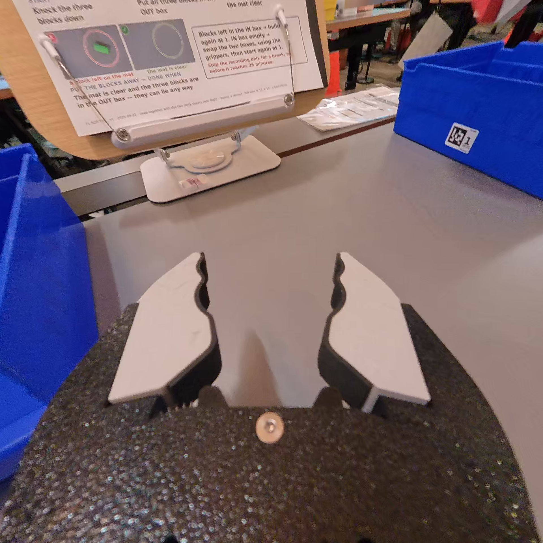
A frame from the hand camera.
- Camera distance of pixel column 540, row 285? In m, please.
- 0.206 m from the camera.
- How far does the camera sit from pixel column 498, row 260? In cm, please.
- Depth: 22.7 cm.
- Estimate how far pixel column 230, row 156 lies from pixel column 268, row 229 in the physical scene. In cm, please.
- Somewhere around 20.6 cm.
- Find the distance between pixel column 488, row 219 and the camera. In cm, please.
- It's 26.5 cm away.
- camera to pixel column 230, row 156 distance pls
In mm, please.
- Looks like 406 mm.
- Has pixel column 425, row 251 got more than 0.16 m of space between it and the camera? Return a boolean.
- true
